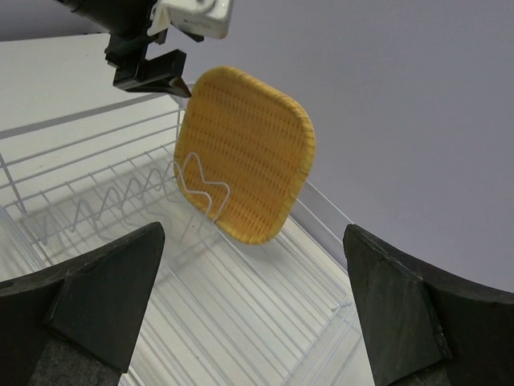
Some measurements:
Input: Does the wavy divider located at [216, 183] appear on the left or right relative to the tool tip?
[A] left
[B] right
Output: [A]
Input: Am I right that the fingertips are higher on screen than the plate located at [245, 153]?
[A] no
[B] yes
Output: [A]
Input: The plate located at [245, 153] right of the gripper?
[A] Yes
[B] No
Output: [B]
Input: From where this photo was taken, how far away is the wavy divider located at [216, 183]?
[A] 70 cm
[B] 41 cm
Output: [B]
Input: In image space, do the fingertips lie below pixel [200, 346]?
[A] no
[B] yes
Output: [A]
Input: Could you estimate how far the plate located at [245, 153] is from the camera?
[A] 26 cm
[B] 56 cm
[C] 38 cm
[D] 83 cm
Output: [C]
